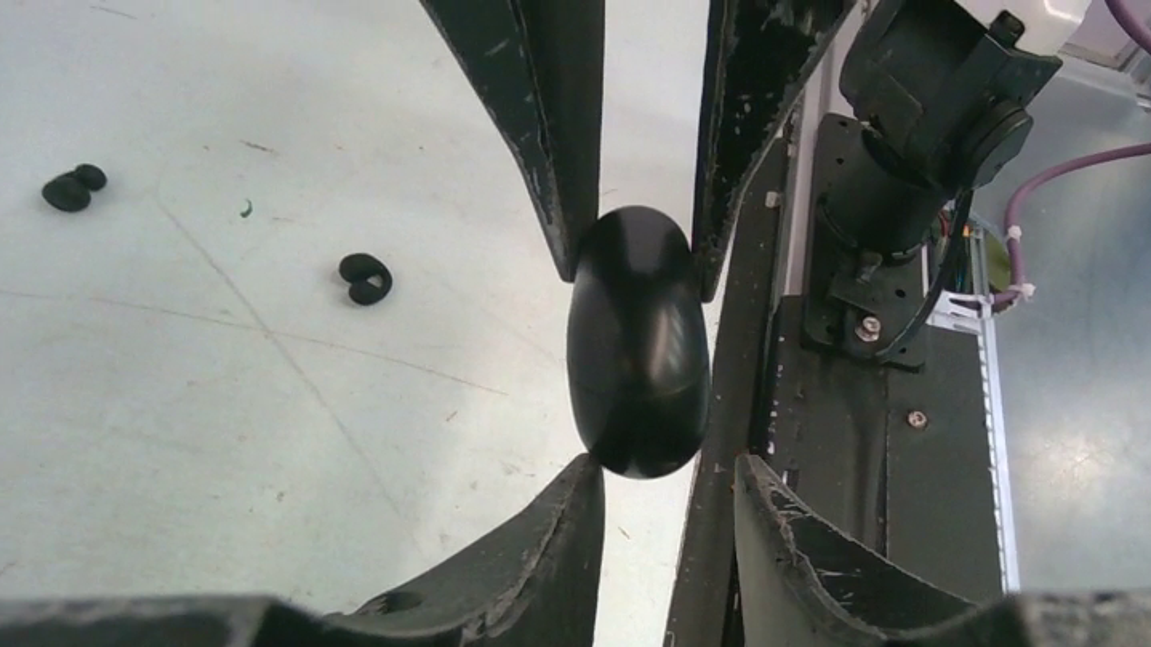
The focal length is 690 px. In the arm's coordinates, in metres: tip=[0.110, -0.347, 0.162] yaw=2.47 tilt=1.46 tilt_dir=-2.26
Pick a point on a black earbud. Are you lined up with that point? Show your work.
Black earbud: at (365, 273)
Where the gripper would land if lowered vertically: (662, 467)
Gap right in the image ≈ -0.122 m
Gap up in the image ≈ 0.162 m
Image right, in the arm's axes = (cos(yaw), sin(yaw)) = (cos(2.47), sin(2.47)) = (-0.783, 0.622)
Image up, in the arm's axes = (-sin(yaw), cos(yaw)) = (-0.622, -0.783)
Move = gap right × image right + gap up × image up = -0.122 × (-0.783, 0.622) + 0.162 × (-0.622, -0.783) = (-0.005, -0.203) m
Target = tip + move = (0.110, -0.347) + (-0.005, -0.203) = (0.105, -0.550) m
Length of the move = √((-0.005)² + (-0.203)²) = 0.203 m
Lined up (within 0.02 m)? 0.203 ≥ 0.02, so no
